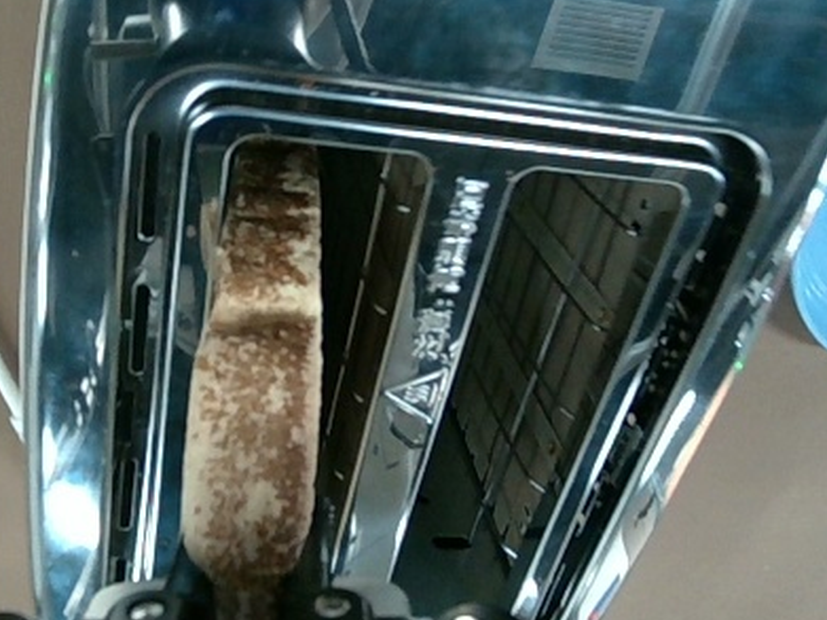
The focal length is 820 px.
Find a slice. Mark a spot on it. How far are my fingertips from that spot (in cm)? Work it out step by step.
Where the fingertips would meet: at (261, 545), depth ≈ 16.4 cm
Slice: at (259, 377), depth ≈ 13.0 cm
Forward = object depth - fingertip depth = 13.0 - 16.4 = -3.4 cm
Right of the fingertips ≈ 0.2 cm
Down from the fingertips ≈ -4.0 cm
Straight-line distance = √(forward² + right² + down²) = √((-3.4)² + 0.2² + (-4.0)²) = 5.3 cm
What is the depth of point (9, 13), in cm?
29.9
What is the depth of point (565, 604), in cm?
21.3
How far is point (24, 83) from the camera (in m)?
0.31
